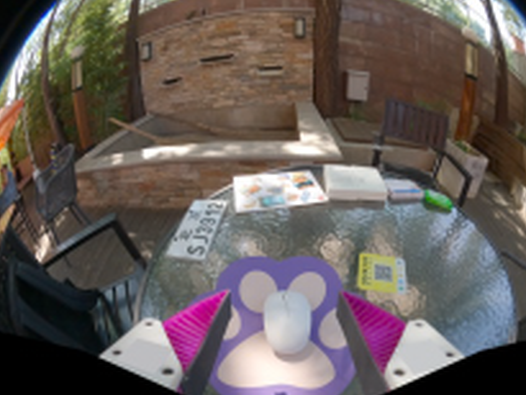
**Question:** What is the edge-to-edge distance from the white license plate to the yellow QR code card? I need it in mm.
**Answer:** 263 mm.

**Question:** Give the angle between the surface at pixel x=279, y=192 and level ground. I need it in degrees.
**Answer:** 1 deg.

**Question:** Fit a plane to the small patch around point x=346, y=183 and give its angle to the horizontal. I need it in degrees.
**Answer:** 2 deg.

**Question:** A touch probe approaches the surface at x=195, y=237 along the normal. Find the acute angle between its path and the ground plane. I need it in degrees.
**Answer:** 89 deg.

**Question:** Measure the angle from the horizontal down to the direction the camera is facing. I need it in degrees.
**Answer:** 35 deg.

